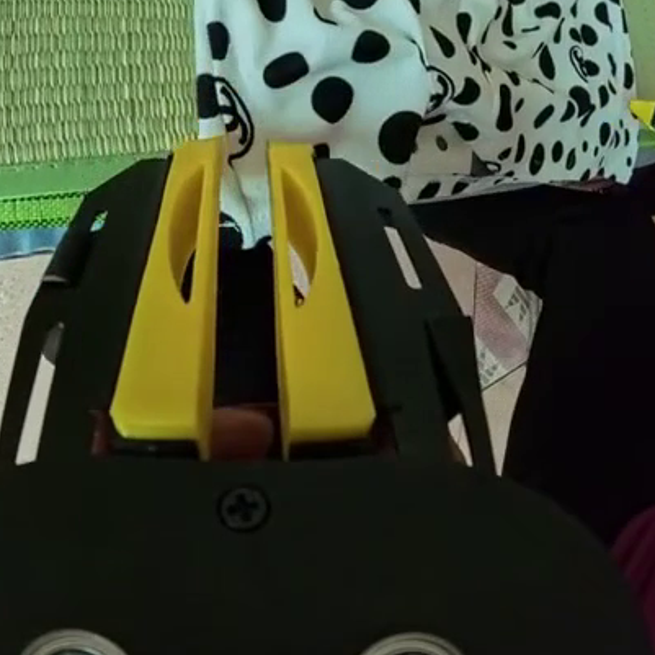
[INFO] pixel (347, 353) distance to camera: 7.9 centimeters
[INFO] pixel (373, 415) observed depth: 7.4 centimeters
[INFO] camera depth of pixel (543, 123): 29.7 centimeters
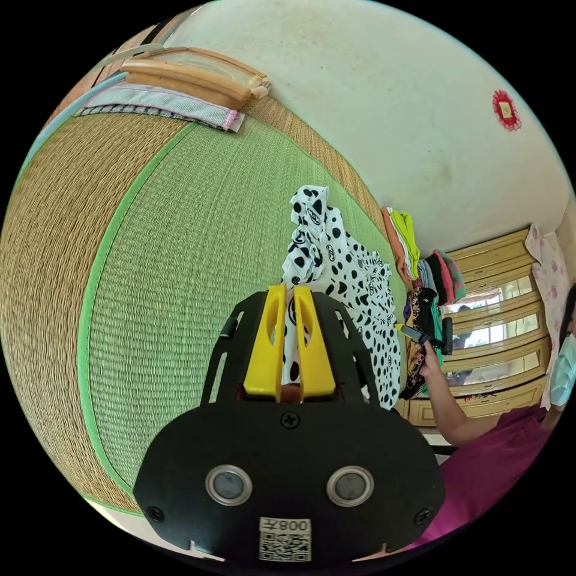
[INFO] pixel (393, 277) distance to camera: 64.5 centimeters
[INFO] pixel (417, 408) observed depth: 108.3 centimeters
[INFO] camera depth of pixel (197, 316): 13.8 centimeters
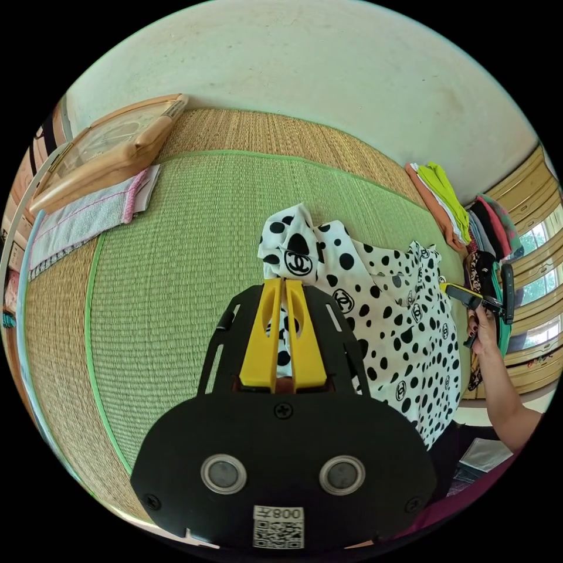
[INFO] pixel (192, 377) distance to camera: 13.2 centimeters
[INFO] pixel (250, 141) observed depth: 24.1 centimeters
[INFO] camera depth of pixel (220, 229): 18.1 centimeters
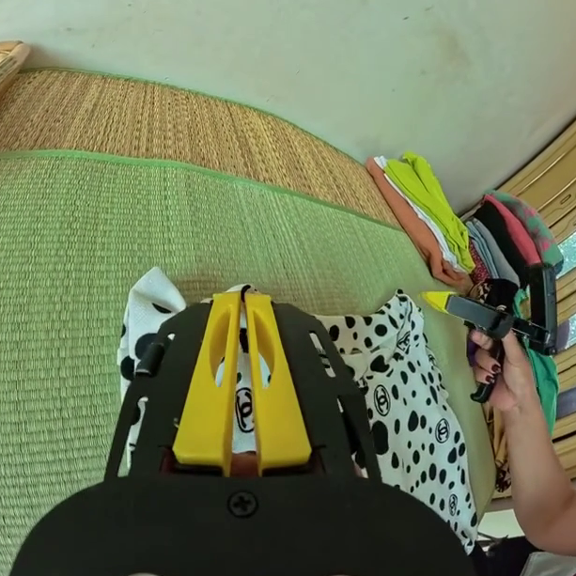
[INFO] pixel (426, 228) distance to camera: 59.2 centimeters
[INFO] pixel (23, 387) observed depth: 10.3 centimeters
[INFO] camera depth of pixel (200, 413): 6.6 centimeters
